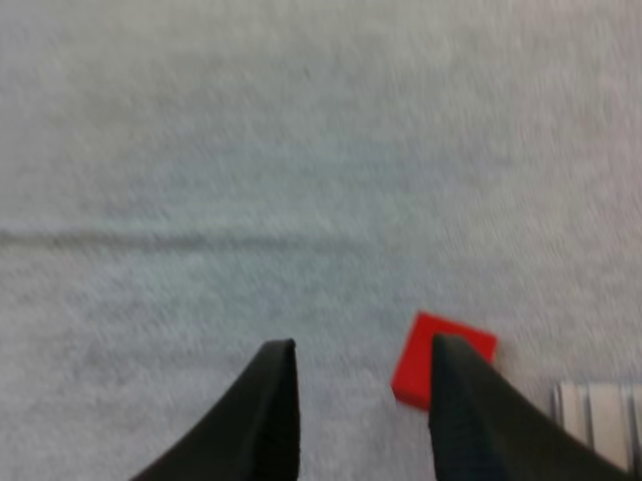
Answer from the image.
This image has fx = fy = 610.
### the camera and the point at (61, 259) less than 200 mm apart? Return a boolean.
false

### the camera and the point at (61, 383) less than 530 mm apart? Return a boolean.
true

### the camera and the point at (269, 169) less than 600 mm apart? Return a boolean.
true

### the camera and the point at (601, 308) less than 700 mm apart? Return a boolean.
true

